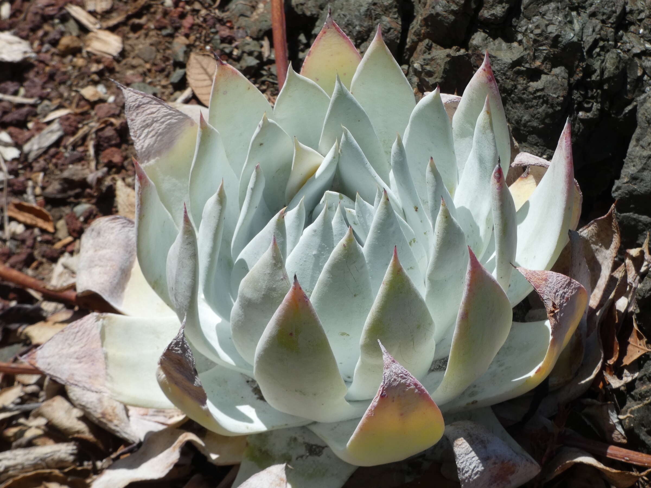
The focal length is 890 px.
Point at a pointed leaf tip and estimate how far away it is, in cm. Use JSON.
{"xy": [395, 420], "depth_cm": 43.5}
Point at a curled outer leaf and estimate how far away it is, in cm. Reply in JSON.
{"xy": [530, 344], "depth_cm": 50.5}
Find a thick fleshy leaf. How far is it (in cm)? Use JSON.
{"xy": [545, 217], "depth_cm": 50.2}
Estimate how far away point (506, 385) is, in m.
0.488
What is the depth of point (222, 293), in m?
0.527
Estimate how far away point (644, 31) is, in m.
0.562
